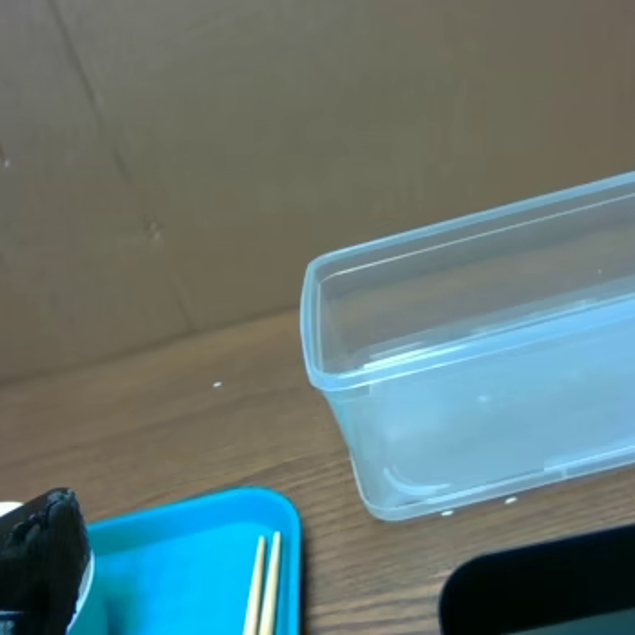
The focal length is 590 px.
(1) What distance separates the wooden chopstick located at [257, 564] from the camera? Measure in metres.
Solution: 0.328 m
(2) Should the end effector go left or right so it's aligned with the wooden chopstick located at [257, 564]?
Solution: left
(3) To aim straight at the wooden chopstick located at [257, 564], how far up or down in the tool frame should the gripper travel? Measure in metres.
Solution: down by 0.197 m
